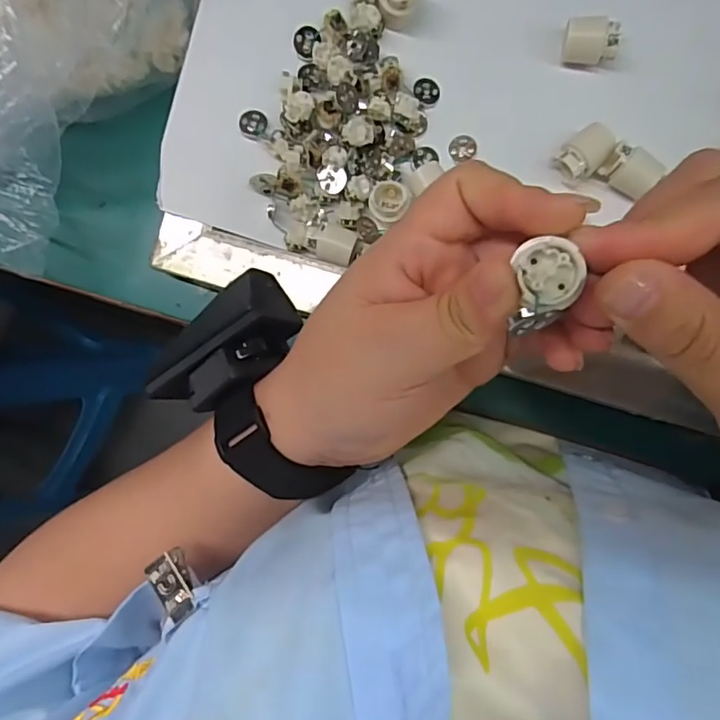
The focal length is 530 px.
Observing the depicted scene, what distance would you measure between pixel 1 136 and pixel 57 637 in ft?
0.752

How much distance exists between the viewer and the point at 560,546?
0.179 m

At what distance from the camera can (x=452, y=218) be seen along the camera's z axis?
16.8 centimetres

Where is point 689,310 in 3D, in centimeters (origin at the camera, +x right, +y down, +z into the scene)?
(8.4, -1.3, 13.5)

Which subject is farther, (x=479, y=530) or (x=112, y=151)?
(x=112, y=151)

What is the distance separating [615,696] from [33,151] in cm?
33.1

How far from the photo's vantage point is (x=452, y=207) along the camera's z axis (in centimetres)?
16.7

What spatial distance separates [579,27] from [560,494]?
9.11 inches

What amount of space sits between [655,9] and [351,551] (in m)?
0.324

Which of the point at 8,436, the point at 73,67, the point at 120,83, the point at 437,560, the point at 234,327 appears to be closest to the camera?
the point at 437,560

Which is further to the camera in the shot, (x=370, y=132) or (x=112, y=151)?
(x=112, y=151)

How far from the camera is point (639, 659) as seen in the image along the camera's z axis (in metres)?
0.148

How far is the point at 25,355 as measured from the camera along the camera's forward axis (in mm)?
988

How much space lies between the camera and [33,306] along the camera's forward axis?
97.9cm

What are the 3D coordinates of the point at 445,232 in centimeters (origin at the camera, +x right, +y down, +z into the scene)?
(2.7, -4.1, 17.0)

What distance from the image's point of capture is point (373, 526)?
18.2 centimetres

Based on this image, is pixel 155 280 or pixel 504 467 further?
pixel 155 280

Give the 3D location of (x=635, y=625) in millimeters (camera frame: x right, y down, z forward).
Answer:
(81, 78, 156)

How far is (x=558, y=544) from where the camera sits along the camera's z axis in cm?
17.9

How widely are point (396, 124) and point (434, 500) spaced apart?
0.204 m

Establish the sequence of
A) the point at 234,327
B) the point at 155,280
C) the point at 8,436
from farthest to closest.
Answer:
the point at 8,436
the point at 155,280
the point at 234,327

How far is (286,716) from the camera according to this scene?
139 millimetres
